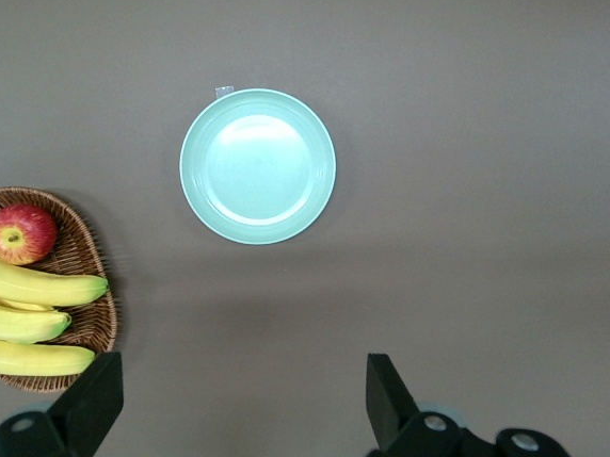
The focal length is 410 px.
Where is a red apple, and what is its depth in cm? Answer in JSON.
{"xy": [20, 233], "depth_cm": 49.8}
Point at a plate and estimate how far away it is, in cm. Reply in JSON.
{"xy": [258, 153], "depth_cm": 54.0}
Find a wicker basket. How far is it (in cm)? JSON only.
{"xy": [75, 255], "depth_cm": 55.2}
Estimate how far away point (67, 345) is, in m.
0.563
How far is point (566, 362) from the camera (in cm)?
56.7
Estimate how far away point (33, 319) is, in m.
0.496
